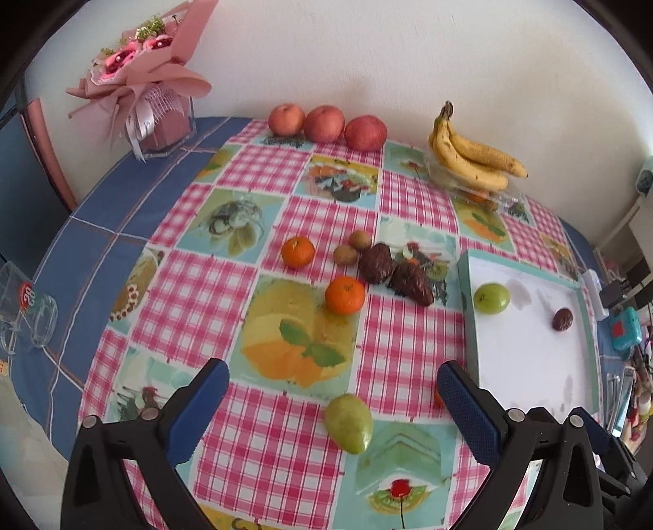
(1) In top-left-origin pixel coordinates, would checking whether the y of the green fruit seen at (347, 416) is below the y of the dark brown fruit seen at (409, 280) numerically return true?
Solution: No.
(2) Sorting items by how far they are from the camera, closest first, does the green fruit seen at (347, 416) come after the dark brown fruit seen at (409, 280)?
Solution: No.
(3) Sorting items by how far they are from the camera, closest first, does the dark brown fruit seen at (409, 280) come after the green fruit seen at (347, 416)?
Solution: Yes.
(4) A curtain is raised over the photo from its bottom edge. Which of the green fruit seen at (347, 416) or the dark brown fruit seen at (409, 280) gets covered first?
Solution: The green fruit.
